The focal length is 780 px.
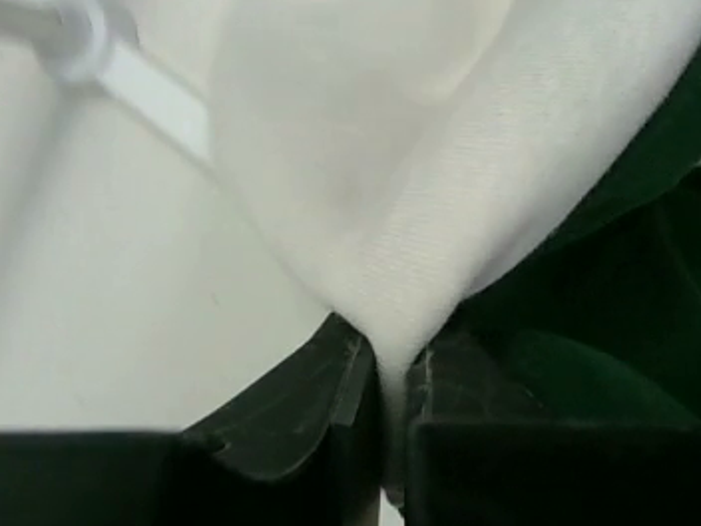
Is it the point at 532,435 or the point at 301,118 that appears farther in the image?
the point at 301,118

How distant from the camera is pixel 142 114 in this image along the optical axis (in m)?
0.47

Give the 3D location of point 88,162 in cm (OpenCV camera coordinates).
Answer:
(-16.6, -6.5, 51.1)

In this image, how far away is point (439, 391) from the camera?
9.1 centimetres

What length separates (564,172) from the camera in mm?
115

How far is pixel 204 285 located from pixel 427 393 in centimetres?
41.1

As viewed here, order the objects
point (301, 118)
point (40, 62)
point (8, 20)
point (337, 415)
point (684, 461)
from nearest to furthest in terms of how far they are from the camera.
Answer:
point (684, 461), point (337, 415), point (301, 118), point (8, 20), point (40, 62)

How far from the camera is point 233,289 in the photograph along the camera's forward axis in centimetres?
48.3

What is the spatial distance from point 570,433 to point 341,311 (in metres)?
0.09

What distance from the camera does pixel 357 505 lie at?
10.5 centimetres

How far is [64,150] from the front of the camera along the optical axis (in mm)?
516

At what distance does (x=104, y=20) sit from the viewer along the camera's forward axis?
0.47 meters

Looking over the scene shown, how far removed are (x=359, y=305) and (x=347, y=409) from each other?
0.03 meters

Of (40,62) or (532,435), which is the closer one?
(532,435)

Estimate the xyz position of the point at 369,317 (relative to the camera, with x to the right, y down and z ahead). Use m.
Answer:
(0.003, 0.008, 0.114)

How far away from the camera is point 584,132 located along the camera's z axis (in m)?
0.12

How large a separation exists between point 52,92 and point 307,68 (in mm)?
230

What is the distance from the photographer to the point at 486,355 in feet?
0.34

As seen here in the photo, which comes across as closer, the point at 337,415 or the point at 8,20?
the point at 337,415

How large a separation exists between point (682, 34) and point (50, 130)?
0.47m

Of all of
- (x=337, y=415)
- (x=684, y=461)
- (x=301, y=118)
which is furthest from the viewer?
(x=301, y=118)

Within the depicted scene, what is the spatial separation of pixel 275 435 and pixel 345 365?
2.4 cm

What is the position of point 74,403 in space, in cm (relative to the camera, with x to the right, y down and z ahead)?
(-18.0, 9.2, 53.8)
